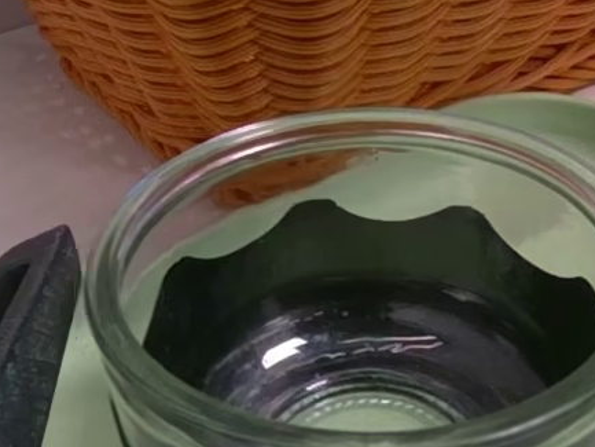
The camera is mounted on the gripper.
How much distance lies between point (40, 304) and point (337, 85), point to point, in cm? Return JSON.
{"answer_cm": 13.6}
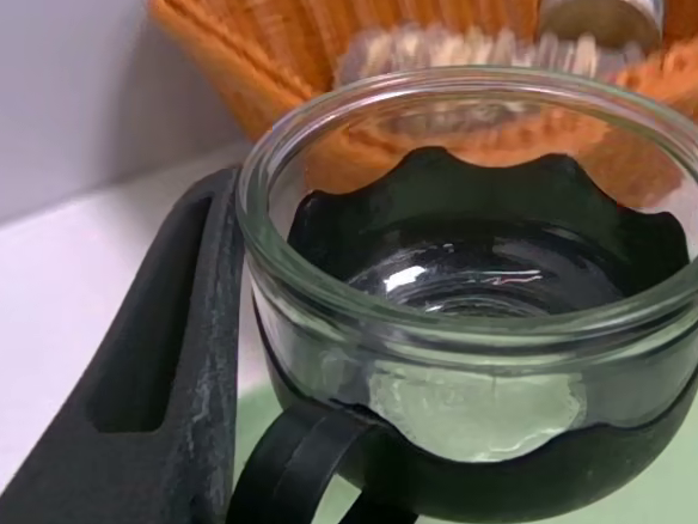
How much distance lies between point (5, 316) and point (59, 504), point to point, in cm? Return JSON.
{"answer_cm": 25.7}
